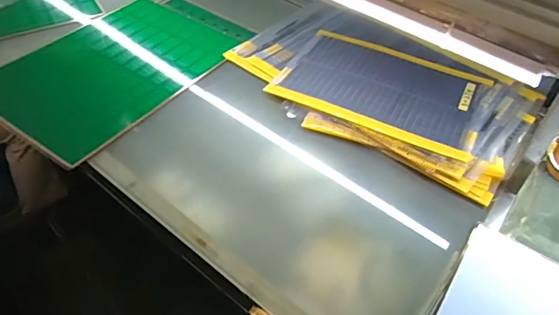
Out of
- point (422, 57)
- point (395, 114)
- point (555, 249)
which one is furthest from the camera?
point (422, 57)

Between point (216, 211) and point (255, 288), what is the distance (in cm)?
19.8

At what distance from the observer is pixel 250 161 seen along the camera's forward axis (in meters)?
0.988

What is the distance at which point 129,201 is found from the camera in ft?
2.819

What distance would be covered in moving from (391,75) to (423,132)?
0.182 m

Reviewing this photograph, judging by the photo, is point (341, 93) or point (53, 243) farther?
point (53, 243)

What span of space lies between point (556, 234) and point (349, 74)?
57.1 centimetres

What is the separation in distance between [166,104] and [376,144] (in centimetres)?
47.9

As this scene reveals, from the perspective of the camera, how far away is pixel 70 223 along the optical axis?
1.408 m

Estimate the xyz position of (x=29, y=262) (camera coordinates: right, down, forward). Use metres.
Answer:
(-0.652, 0.274, 1.222)

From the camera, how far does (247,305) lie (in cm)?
75.4

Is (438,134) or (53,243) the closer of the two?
(438,134)

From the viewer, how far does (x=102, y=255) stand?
129.9 cm

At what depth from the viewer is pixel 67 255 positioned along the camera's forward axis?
1.280 m

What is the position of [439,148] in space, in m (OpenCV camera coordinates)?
(0.349, -0.021, 0.916)

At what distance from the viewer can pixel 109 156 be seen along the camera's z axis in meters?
0.907

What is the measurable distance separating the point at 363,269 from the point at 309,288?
0.121m

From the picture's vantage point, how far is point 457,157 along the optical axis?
0.896 m

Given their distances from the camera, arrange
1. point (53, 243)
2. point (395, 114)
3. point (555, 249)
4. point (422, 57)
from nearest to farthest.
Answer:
point (555, 249)
point (395, 114)
point (422, 57)
point (53, 243)

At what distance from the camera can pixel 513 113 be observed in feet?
3.272

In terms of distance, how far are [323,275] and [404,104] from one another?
44.9 cm

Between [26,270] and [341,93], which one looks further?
[26,270]

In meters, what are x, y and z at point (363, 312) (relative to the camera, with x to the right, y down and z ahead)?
(0.148, 0.267, 0.754)
